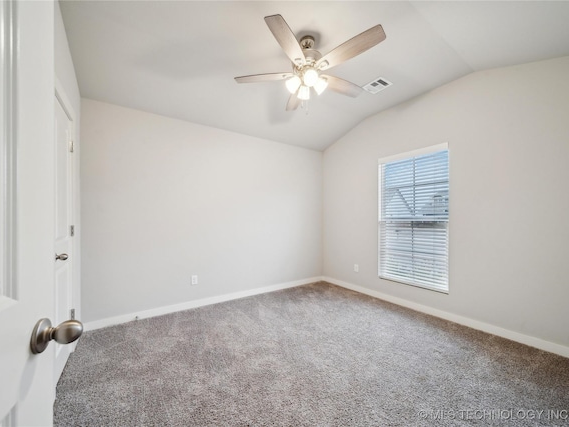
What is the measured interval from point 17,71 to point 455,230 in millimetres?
3379

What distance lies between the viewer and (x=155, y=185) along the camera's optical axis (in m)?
2.90

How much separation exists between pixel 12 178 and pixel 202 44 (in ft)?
7.17

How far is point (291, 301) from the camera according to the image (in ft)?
11.1

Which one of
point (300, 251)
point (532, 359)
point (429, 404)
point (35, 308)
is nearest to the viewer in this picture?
point (35, 308)

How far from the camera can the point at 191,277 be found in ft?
10.3

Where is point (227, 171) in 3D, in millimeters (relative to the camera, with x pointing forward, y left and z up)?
(3441, 813, 594)

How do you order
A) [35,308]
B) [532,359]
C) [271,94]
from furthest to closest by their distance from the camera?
[271,94] > [532,359] > [35,308]

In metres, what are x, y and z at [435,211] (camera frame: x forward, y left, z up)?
(2.97, -1.82, 0.02)

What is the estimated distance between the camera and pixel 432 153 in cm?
297

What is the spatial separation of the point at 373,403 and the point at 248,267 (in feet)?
7.76

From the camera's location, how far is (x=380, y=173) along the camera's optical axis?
354 centimetres

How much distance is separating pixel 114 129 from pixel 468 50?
3.63 meters

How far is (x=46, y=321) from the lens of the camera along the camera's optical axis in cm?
52

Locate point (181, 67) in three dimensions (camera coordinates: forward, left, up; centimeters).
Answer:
(232, 99, 140)

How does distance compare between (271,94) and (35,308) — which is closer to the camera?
(35,308)

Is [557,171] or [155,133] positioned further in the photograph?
[155,133]

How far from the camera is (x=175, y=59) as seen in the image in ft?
7.29

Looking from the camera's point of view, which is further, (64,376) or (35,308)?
(64,376)

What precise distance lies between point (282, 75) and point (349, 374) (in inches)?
95.5

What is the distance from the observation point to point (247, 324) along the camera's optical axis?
267cm

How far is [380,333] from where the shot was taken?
2.48 m

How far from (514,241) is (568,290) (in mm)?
509
